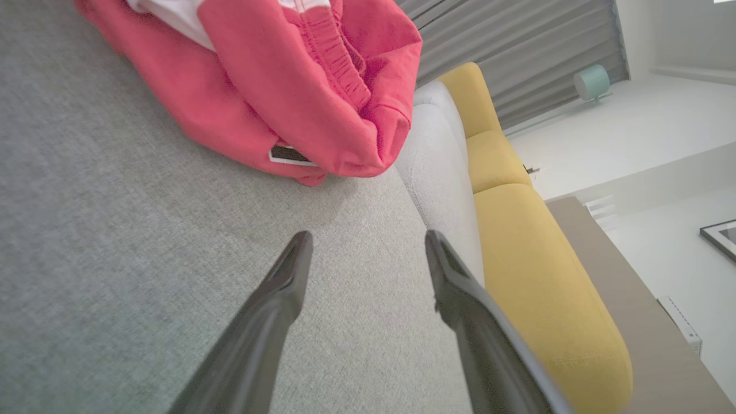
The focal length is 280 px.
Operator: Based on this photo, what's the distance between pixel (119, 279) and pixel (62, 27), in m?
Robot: 0.110 meters
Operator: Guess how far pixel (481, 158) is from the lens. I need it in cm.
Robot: 208.1 centimeters
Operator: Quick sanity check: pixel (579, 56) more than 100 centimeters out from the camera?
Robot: yes
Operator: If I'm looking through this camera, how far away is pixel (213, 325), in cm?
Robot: 13.0 centimeters
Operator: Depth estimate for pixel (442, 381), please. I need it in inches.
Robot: 11.9 inches
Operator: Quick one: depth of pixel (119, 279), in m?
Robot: 0.106 meters
